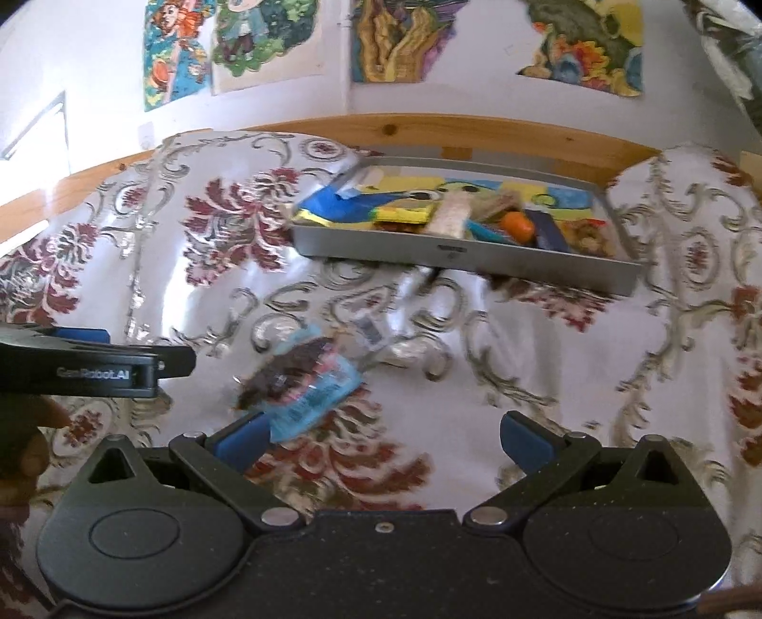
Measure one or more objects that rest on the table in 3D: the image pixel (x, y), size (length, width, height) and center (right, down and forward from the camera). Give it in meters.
- blue plastic snack package: [305, 376]; [0.078, 0.050, 0.040]; [-0.060, 0.056, 0.249] m

